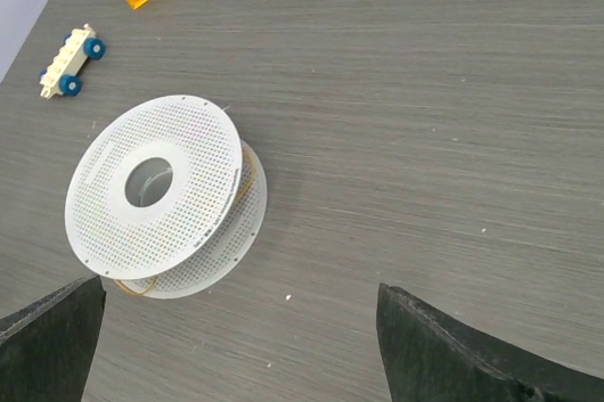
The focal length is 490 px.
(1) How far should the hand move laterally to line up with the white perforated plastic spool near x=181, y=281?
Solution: left by 6.3 centimeters
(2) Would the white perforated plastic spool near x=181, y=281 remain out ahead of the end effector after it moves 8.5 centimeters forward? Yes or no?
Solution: yes
